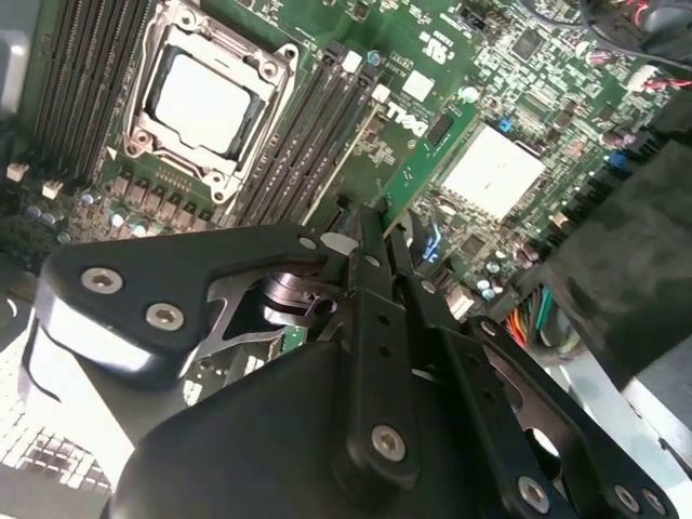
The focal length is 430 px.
If I'm looking through this camera, how far away is pixel (647,201)?
Maybe 8.2 inches.
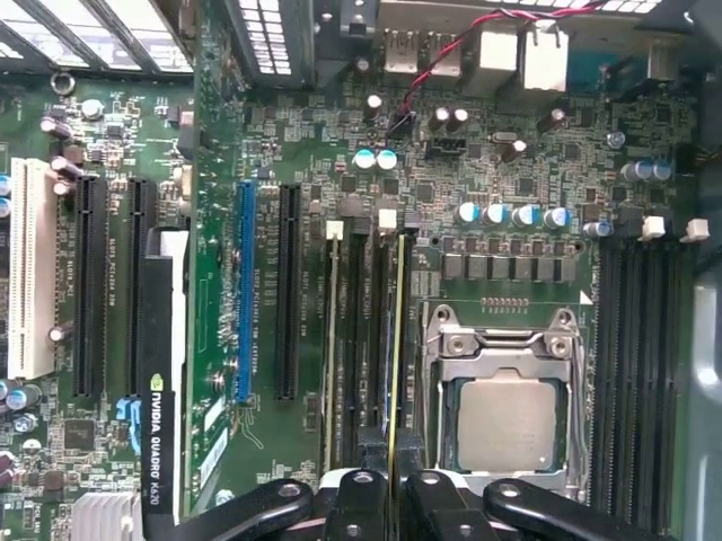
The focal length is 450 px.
If I'm looking through this camera, how far away is pixel (464,504)?
Maybe 4.0 inches.
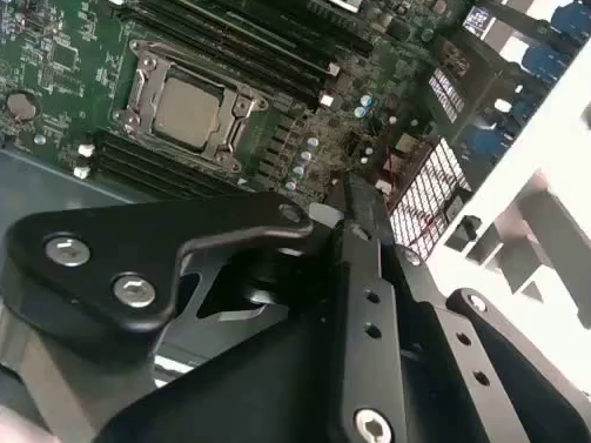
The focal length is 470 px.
If I'm looking through this camera, how far away is pixel (17,366)?
Maybe 3.2 inches.
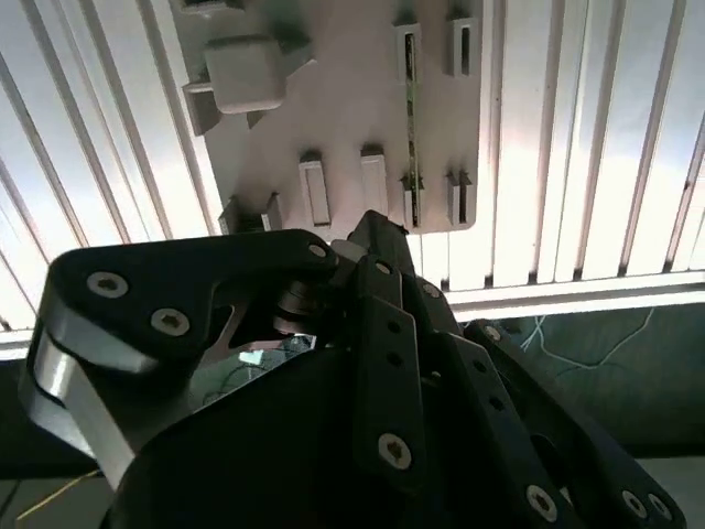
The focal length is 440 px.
If I'm looking through this camera, how far away is pixel (45,322)?
Maybe 2.9 inches.
